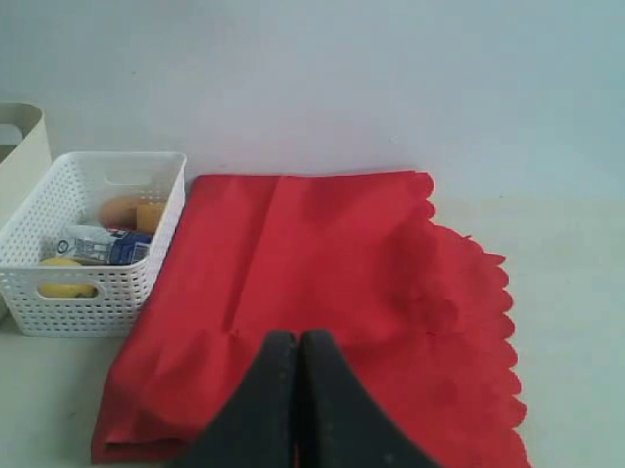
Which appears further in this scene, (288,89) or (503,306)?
(288,89)

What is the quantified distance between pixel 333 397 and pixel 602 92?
0.677 meters

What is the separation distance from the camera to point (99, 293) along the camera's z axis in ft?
1.631

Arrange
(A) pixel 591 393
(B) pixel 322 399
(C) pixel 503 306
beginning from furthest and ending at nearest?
1. (C) pixel 503 306
2. (A) pixel 591 393
3. (B) pixel 322 399

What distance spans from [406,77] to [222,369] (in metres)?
0.387

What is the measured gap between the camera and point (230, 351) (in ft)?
1.575

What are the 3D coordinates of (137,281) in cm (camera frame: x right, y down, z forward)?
(-15.2, 4.1, 49.3)

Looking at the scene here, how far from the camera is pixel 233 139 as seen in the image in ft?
2.283

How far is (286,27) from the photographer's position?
61.2cm

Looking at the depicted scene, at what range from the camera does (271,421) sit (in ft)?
0.269

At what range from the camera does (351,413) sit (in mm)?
85

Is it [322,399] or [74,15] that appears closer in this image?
[322,399]

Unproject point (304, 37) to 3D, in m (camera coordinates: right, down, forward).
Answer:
(-0.009, -0.217, 0.619)

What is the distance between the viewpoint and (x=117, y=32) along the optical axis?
2.030 feet

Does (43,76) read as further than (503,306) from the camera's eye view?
Yes

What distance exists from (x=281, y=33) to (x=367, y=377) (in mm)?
378

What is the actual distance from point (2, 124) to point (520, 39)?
0.592 m

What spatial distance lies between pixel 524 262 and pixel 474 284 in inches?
3.13

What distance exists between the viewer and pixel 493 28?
2.005 ft

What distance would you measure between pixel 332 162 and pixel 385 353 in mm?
301

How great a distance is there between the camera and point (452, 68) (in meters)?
0.638

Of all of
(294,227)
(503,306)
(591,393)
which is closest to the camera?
(591,393)

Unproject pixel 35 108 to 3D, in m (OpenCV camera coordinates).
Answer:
(-0.307, -0.139, 0.620)
